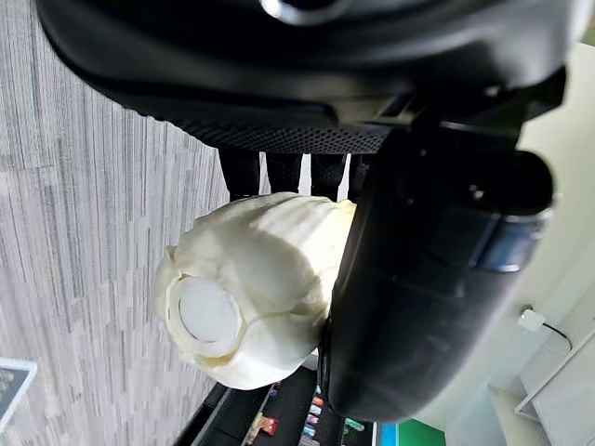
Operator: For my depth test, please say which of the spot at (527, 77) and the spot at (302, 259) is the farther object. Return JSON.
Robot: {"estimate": "spot at (302, 259)"}
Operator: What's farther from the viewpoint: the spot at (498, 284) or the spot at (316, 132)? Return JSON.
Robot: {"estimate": "spot at (316, 132)"}
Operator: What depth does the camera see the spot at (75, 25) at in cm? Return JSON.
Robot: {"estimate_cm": 4.3}
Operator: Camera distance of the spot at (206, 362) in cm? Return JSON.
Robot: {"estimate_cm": 8.6}
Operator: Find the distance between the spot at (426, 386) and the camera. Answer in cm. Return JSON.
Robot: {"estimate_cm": 6.4}
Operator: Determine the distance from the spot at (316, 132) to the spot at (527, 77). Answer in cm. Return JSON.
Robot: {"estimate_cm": 4.4}
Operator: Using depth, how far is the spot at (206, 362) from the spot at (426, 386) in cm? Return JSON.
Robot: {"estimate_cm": 6.2}
